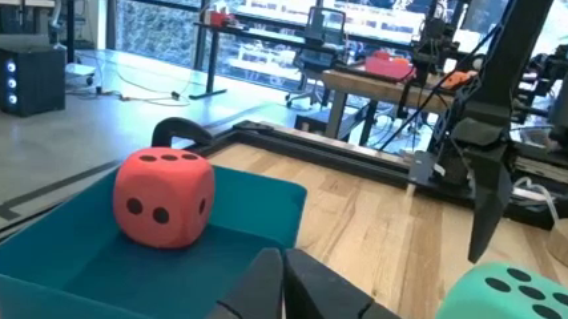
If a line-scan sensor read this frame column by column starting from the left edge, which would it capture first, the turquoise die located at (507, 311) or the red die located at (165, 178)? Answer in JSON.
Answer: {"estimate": "the red die"}
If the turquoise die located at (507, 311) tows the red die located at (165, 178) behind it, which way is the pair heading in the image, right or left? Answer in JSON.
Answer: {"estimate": "right"}
